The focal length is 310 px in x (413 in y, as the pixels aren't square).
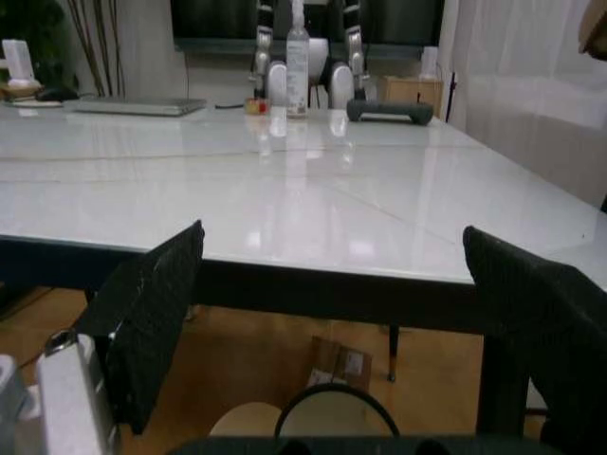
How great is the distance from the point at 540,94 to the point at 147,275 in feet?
4.980

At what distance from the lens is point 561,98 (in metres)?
1.077

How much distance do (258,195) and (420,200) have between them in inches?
6.93

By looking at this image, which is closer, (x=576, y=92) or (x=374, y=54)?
(x=576, y=92)

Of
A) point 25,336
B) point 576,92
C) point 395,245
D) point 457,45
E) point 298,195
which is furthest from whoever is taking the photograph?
point 457,45

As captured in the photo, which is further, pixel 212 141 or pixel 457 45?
pixel 457 45

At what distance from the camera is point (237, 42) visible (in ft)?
7.336

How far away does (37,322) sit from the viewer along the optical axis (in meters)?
1.356

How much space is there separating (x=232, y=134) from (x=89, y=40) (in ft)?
7.666

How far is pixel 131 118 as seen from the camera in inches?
27.50

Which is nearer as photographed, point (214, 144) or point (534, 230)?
point (534, 230)

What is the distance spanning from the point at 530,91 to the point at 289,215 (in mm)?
1395

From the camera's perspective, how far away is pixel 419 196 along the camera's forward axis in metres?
0.339

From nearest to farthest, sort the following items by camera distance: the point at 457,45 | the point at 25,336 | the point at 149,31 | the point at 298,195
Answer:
the point at 298,195 → the point at 25,336 → the point at 457,45 → the point at 149,31

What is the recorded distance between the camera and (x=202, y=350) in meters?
1.287

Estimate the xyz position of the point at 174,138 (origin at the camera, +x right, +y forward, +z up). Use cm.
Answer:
(-22.4, 53.6, 12.0)

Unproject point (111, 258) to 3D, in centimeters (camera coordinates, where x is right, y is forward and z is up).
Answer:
(-15.2, 24.1, -1.7)

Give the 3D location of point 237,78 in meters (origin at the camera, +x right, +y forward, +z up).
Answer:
(-0.519, 2.462, 0.920)

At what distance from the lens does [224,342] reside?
4.340 ft

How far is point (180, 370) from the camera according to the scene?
1.201 m

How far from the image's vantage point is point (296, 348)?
51.41 inches

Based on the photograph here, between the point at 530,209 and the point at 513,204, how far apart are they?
16mm

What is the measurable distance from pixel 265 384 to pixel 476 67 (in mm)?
1619
